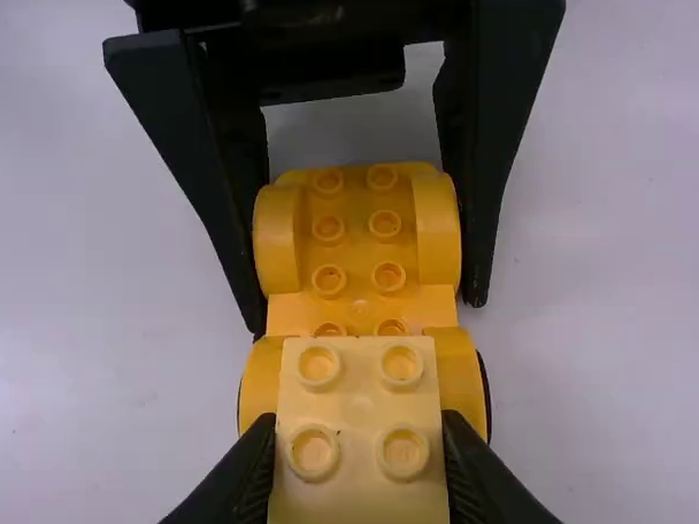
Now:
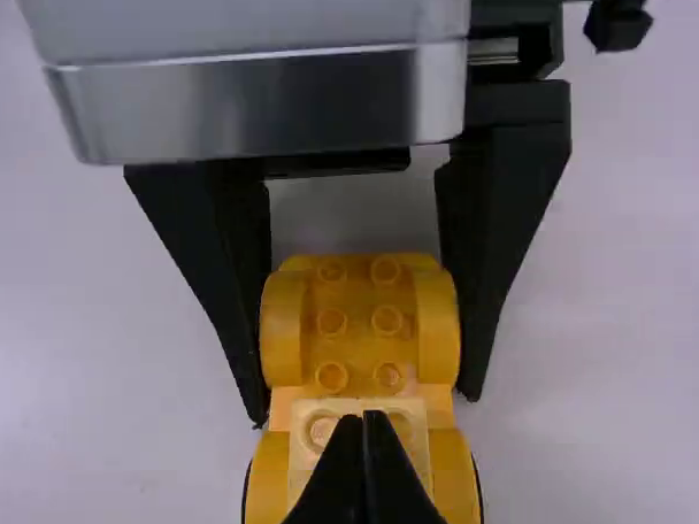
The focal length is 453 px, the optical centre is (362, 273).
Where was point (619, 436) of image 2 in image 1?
[632, 340]
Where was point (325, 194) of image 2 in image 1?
[324, 123]
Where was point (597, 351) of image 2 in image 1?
[606, 259]
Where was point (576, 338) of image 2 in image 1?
[584, 247]
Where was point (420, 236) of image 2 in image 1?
[420, 157]
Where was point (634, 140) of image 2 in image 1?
[641, 56]
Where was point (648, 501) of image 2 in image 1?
[665, 402]
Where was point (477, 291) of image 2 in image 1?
[473, 175]
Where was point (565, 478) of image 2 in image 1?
[575, 383]
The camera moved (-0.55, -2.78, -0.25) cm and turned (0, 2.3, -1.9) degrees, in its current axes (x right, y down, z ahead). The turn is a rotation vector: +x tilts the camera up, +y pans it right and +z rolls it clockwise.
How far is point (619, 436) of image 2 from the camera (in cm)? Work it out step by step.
In image 1: (632, 340)
Lens distortion: small
Without the rotation = (632, 340) rotated by (0, -2.3, 1.9) degrees = (606, 347)
Shift in y = 347 - 436 = -89 px
Pixels from centre = 347 - 273 = 74 px
Depth = (focal length × move down - pixels from centre × move ahead) / shift = (453 × (-2.78) - 74 × (-0.25)) / (-89) = (-1259.34 - (-18.5)) / (-89) = -1240.84 / (-89) = 13.9 cm
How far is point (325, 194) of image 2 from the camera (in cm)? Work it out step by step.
In image 1: (324, 123)
Lens distortion: small
Without the rotation = (324, 123) rotated by (0, -2.3, 1.9) degrees = (311, 121)
Shift in y = 121 - 194 = -73 px
Pixels from centre = 121 - 273 = -152 px
Depth = (focal length × move down - pixels from centre × move ahead) / shift = (453 × (-2.78) - (-152) × (-0.25)) / (-73) = (-1259.34 - 38) / (-73) = -1297.34 / (-73) = 17.8 cm
